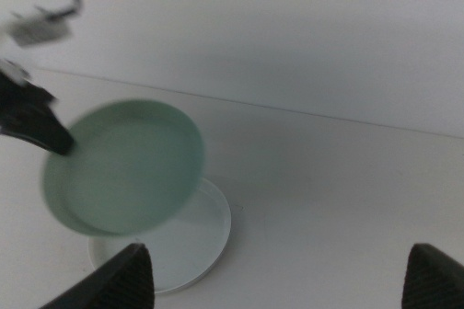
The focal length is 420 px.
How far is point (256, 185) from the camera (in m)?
0.61
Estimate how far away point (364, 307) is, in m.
0.48
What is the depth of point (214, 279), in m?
0.52
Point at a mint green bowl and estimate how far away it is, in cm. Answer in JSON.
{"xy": [121, 184], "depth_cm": 47.8}
